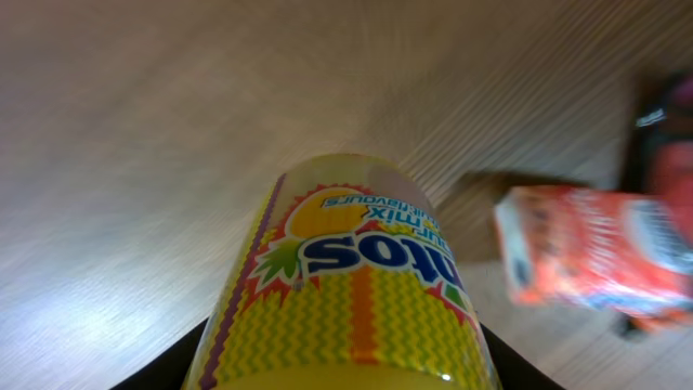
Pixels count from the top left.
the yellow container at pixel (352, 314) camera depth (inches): 2.1
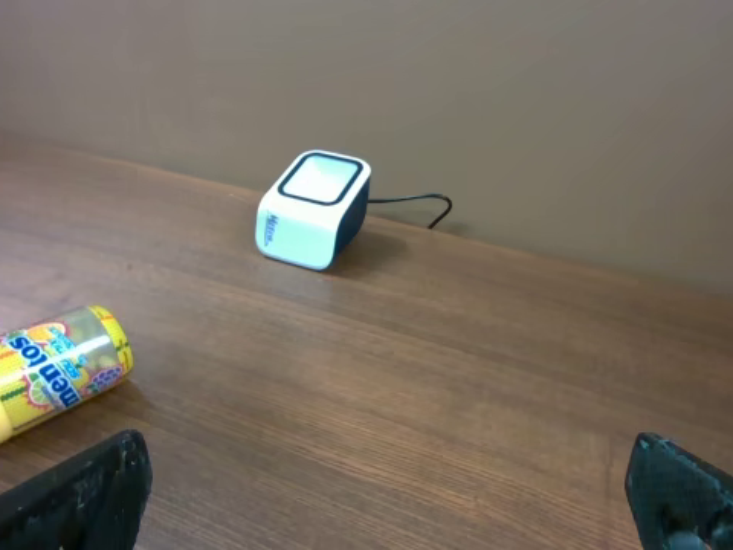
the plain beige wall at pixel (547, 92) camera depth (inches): 20.7
